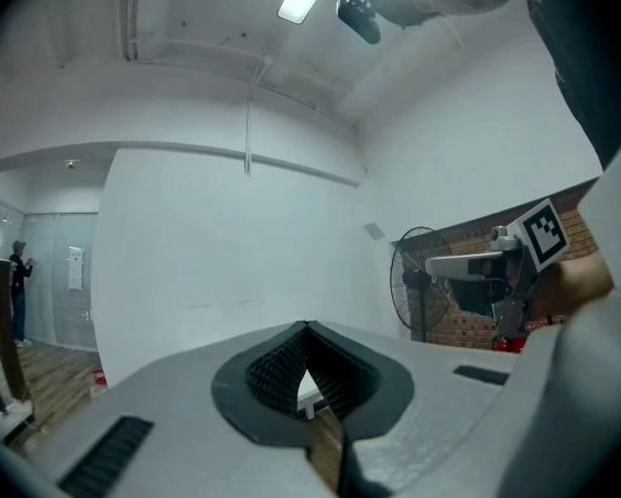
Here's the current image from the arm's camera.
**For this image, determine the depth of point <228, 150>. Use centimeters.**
107.4 cm

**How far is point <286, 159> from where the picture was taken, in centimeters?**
134.3 cm

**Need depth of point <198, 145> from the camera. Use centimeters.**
94.8 cm

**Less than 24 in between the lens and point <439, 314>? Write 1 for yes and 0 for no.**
0

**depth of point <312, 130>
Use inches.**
62.7 in

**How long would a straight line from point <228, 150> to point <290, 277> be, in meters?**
1.089 m

